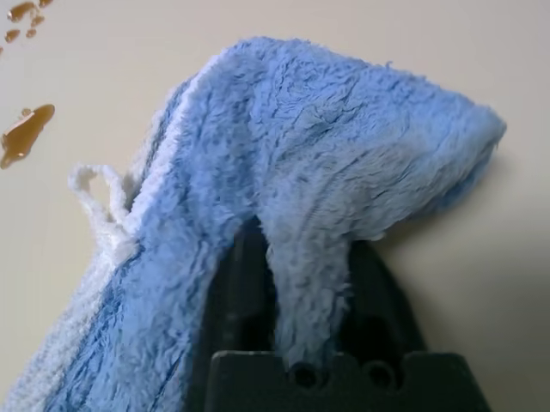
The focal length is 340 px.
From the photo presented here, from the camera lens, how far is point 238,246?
10.0 cm

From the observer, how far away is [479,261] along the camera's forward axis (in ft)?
0.373

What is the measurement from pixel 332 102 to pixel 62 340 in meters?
0.115

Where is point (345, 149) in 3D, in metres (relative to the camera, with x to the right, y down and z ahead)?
(0.023, -0.017, 0.103)

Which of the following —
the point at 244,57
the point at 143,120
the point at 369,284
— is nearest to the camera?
the point at 369,284

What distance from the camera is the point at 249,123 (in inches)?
4.60

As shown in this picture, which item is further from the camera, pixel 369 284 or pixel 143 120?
pixel 143 120

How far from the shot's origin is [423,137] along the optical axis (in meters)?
0.100

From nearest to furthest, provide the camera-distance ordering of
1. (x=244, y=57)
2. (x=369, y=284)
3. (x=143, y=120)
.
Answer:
(x=369, y=284) → (x=244, y=57) → (x=143, y=120)

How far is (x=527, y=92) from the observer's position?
0.128 metres

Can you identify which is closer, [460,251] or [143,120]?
[460,251]

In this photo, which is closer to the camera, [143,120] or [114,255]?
[114,255]

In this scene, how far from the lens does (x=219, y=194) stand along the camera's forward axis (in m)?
0.110

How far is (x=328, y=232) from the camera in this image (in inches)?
3.75

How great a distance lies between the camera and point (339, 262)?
93 mm

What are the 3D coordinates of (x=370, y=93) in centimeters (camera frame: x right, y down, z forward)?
(3.2, -3.6, 10.8)

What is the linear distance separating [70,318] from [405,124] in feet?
0.401

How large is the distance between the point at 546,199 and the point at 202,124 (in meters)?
0.120

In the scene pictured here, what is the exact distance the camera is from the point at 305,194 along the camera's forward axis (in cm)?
9.9

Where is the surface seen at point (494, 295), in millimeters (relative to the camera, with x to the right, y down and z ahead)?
(73, 29, 109)

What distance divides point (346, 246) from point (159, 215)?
6.0cm

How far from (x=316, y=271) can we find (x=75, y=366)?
0.259 feet

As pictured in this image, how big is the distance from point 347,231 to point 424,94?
0.050m
